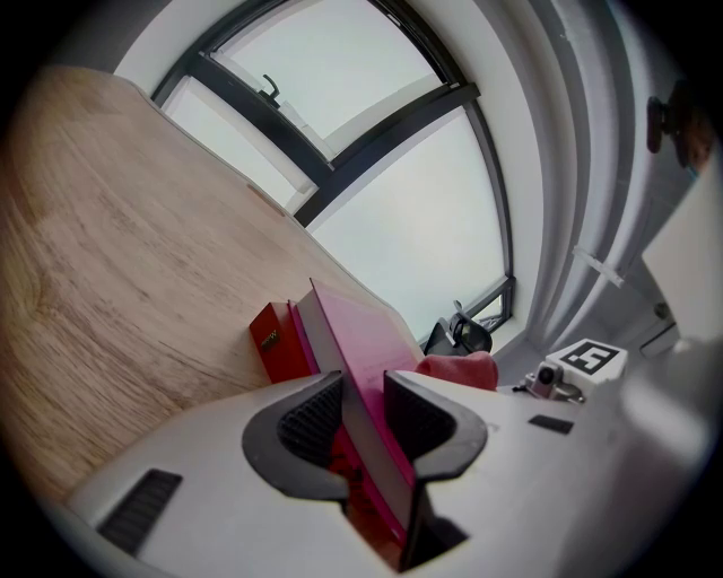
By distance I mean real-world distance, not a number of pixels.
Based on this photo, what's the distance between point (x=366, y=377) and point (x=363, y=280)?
Point (x=363, y=280) lies at a distance from point (x=366, y=377) of about 38.9 inches.
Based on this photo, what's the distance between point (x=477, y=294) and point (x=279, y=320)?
Point (x=279, y=320) lies at a distance from point (x=477, y=294) of about 71.7 inches.
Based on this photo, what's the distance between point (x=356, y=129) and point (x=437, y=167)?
Point (x=437, y=167) lies at a distance from point (x=356, y=129) of about 18.6 inches.
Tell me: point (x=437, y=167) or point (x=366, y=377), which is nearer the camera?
Measured from the camera, the closer of point (x=437, y=167) and point (x=366, y=377) is point (x=366, y=377).
